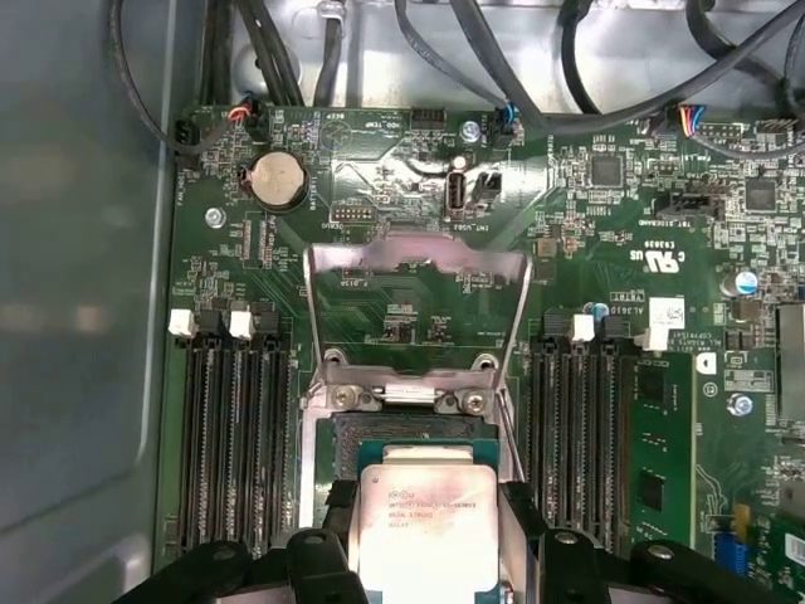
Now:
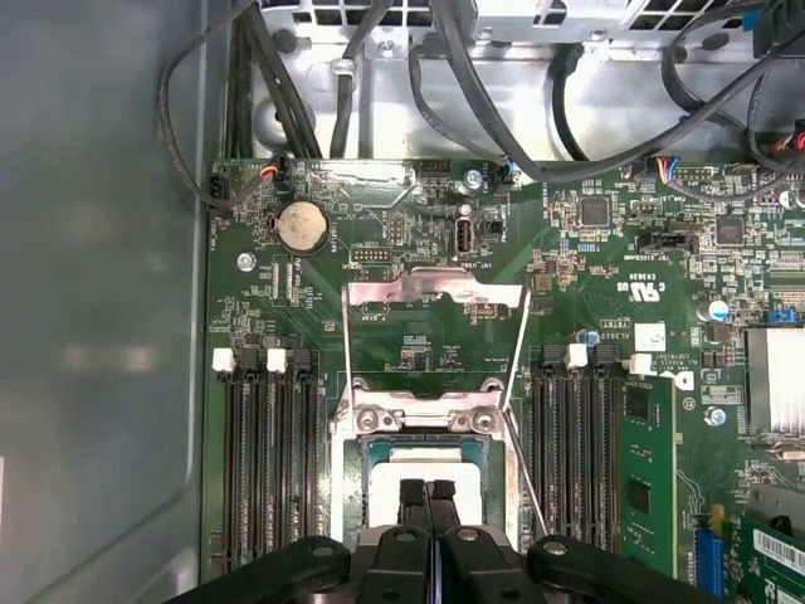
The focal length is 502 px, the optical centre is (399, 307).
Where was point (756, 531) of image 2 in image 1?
[789, 536]
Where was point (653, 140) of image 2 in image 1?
[676, 88]
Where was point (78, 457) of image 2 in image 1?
out of view
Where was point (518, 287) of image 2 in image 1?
[518, 253]
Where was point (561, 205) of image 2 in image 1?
[569, 163]
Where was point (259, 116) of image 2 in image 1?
[239, 64]
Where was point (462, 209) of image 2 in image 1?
[455, 161]
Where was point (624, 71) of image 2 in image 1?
[643, 19]
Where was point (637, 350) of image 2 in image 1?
[651, 325]
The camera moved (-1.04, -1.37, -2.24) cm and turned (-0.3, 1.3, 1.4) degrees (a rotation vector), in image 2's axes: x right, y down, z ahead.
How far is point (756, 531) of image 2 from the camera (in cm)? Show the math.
Match in image 1: (789, 536)
Lens distortion: small
Without the rotation = (789, 536) rotated by (0.3, -1.3, -1.4) degrees = (775, 520)
Shift in x = 775 - 756 = 19 px
Pixels from centre = 775 - 399 = 376 px
Depth = (focal length * move right - pixels from centre * move ahead) / shift = (502 * (-1.04) - 376 * (-2.24)) / 19 = (-522.08 - (-842.24)) / 19 = 320.16 / 19 = 16.9 cm
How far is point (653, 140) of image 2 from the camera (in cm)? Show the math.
Match in image 1: (676, 88)
Lens distortion: small
Without the rotation = (676, 88) rotated by (0.3, -1.3, -1.4) degrees = (657, 81)
Shift in y = 81 - 140 = -59 px
Pixels from centre = 81 - 307 = -226 px
Depth = (focal length * move down - pixels from centre * move ahead) / shift = (502 * (-1.37) - (-226) * (-2.24)) / (-59) = (-687.74 - 506.24) / (-59) = -1193.98 / (-59) = 20.2 cm
